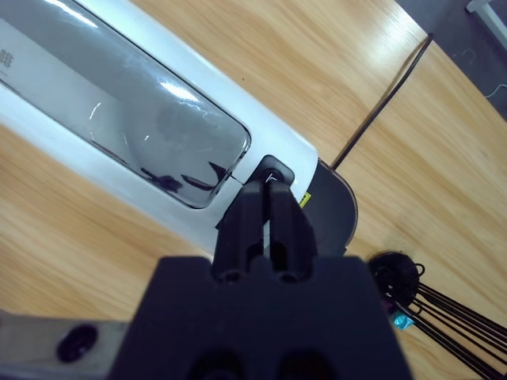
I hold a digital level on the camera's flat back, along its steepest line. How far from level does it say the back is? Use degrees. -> 8
